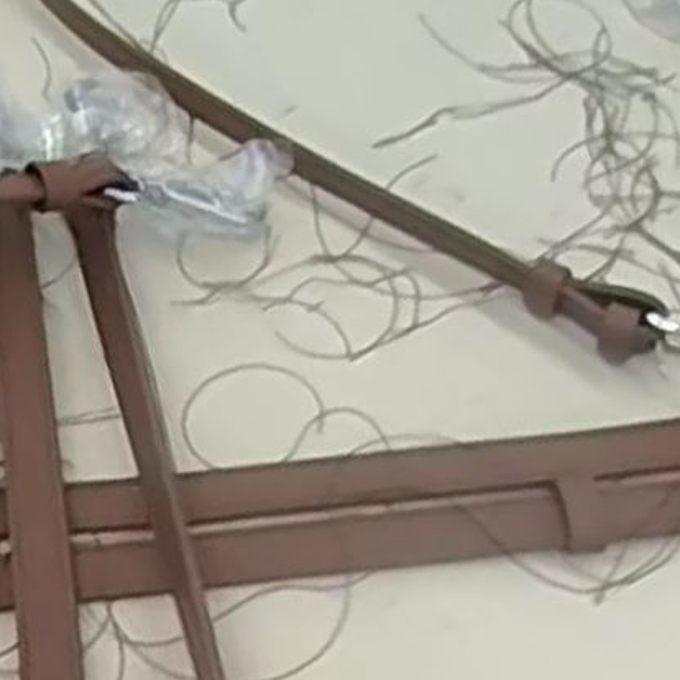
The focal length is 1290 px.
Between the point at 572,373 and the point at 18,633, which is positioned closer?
the point at 18,633

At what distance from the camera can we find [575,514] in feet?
1.133

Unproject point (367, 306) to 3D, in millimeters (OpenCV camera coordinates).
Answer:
(8, -10, 393)

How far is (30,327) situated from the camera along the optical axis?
37.5 centimetres

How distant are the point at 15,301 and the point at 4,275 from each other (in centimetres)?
1.0

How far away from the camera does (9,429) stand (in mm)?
360

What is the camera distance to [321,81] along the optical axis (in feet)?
1.483

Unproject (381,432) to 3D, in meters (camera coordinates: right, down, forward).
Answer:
(0.012, 0.026, 0.364)

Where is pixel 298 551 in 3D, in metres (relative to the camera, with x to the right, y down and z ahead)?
(-0.011, 0.055, 0.342)

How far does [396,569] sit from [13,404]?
117 millimetres

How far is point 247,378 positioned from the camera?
0.376 meters

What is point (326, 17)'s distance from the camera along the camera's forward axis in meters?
0.474

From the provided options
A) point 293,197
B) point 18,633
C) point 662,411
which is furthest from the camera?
point 293,197

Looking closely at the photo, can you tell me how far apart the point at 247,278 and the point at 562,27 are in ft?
0.539

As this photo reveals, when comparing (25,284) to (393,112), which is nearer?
(25,284)

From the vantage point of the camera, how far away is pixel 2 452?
1.167ft

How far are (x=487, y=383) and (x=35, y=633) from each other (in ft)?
0.467

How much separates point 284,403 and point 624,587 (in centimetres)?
10.5

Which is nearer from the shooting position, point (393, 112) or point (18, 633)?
point (18, 633)

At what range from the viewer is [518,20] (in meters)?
0.474

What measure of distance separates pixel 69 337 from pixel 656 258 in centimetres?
18.2

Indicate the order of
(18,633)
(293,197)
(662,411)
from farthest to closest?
(293,197) > (662,411) > (18,633)

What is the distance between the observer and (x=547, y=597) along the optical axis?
0.338 meters
